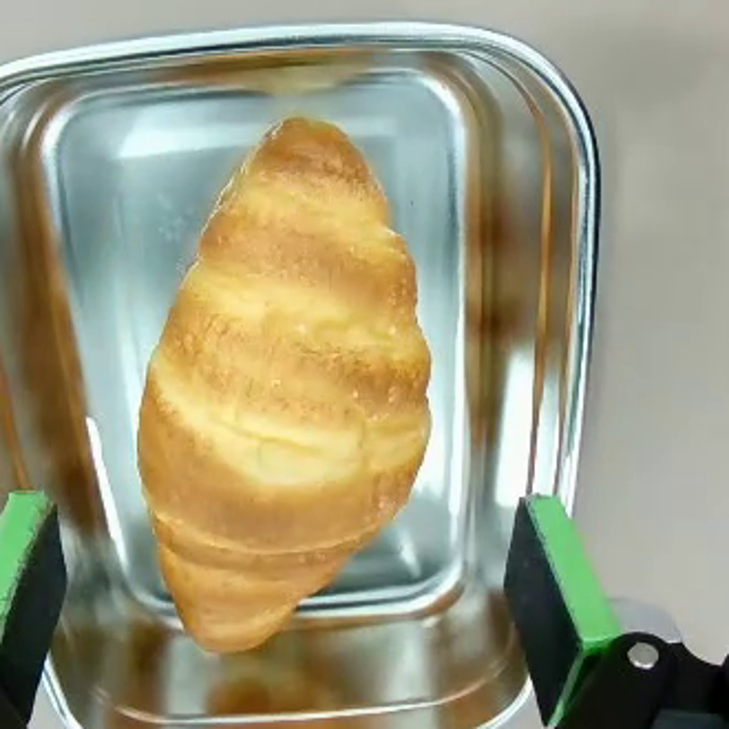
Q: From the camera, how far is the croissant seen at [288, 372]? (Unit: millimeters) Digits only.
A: 158
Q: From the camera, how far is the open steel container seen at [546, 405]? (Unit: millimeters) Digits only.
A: 166
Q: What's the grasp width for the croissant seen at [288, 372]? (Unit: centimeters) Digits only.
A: 6.3
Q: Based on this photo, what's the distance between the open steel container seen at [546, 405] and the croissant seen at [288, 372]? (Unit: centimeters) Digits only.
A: 5.7
